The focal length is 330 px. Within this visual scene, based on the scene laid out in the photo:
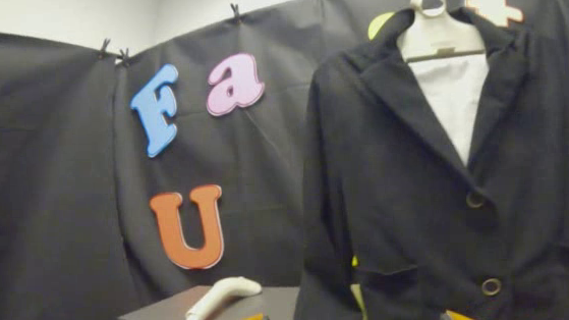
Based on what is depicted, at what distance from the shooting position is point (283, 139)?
979 mm

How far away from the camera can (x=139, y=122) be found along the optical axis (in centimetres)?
114.8

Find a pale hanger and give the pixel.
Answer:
(443, 35)

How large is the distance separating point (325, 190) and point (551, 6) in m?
1.079

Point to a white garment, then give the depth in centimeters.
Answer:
[457,99], 39.7 centimeters

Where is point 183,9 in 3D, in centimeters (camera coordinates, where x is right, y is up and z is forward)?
(-57.2, 89.1, 148.0)

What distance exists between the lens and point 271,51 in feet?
3.322

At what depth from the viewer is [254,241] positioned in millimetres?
974

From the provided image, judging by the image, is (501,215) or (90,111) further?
(90,111)

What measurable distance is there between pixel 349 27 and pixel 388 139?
68.6cm

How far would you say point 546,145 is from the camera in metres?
0.322

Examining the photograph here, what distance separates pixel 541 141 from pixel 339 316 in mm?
390

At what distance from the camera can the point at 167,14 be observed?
1.540 m

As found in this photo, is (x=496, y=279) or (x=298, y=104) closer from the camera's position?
(x=496, y=279)

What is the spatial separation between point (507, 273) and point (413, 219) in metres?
0.143

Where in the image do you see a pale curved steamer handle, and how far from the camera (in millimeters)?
(215, 298), 601 millimeters

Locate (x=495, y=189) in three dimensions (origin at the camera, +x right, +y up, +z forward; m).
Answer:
(0.256, -0.037, 0.342)

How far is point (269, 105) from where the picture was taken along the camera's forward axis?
1004mm

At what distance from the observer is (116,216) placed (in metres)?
1.059
